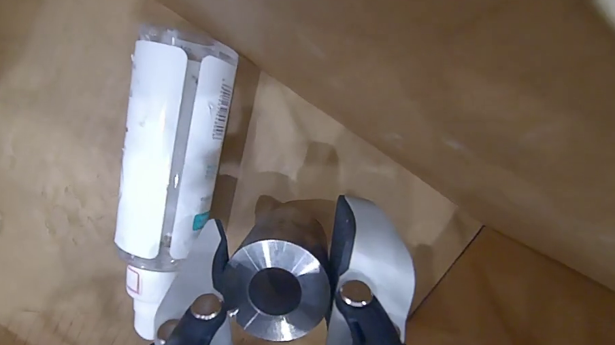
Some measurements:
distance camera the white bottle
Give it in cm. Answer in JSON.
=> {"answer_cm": 11}
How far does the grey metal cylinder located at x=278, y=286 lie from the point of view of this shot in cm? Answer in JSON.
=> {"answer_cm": 11}
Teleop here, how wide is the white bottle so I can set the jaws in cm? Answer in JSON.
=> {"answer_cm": 3}
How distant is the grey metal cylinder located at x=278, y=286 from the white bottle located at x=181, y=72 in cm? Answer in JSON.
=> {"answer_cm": 8}
